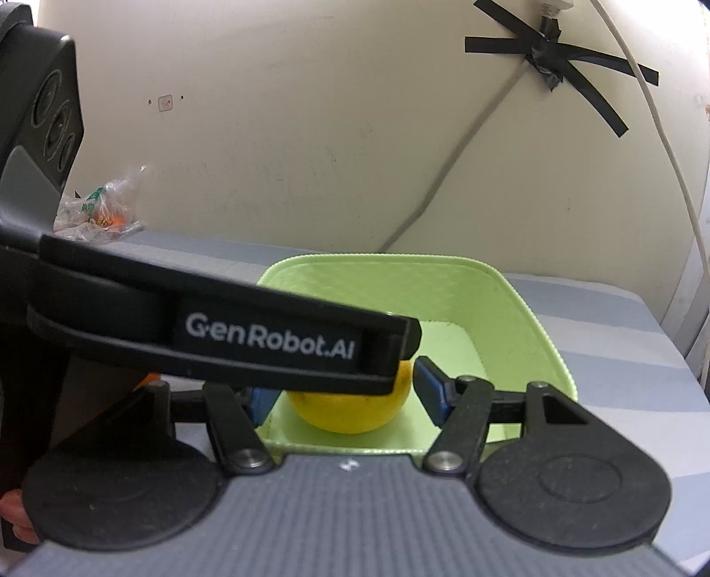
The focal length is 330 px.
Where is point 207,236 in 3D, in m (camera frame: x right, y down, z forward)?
(-0.212, -0.078, 0.477)

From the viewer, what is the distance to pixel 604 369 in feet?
0.646

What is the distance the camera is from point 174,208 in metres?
0.474

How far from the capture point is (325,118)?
1.125 feet

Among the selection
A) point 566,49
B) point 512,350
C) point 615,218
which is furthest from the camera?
point 615,218

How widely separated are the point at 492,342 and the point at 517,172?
200mm

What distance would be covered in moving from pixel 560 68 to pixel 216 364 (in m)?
0.373

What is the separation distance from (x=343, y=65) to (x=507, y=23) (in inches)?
7.26

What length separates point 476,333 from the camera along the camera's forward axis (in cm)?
23.7

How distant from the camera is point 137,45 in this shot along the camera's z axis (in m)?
0.348

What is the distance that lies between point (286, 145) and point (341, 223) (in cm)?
11.7

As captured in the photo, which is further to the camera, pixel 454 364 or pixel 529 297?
pixel 529 297

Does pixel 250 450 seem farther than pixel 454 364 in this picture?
No

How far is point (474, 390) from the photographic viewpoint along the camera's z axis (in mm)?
85

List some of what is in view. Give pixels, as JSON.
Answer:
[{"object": "smooth yellow round fruit", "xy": [351, 413]}]

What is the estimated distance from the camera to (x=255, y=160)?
395 mm

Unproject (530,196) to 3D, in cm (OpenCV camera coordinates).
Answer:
(19.7, -9.7, 31.1)

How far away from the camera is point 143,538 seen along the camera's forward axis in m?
0.032
